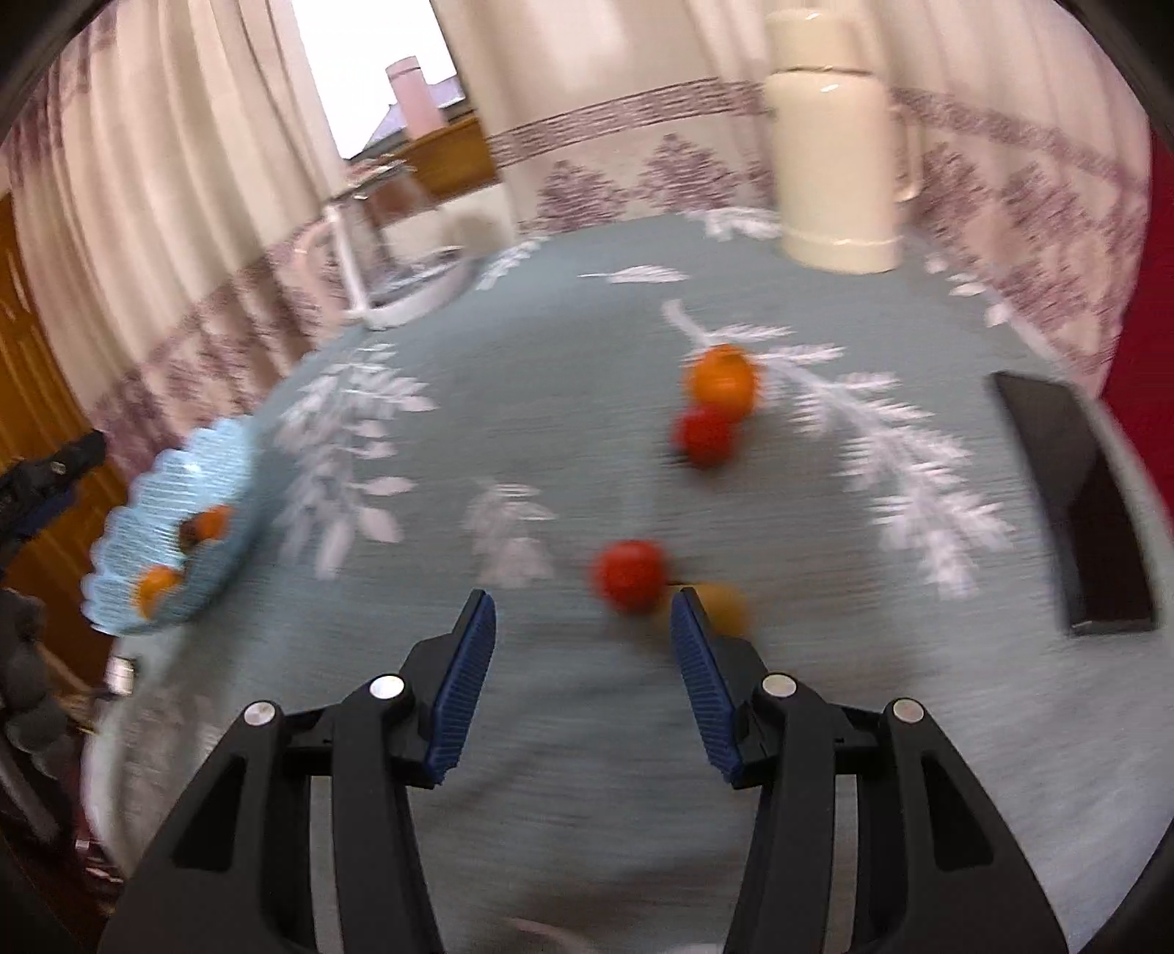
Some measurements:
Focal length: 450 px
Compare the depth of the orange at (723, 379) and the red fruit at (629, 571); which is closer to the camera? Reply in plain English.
The red fruit sits closer.
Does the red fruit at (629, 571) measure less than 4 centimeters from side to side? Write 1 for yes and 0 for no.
1
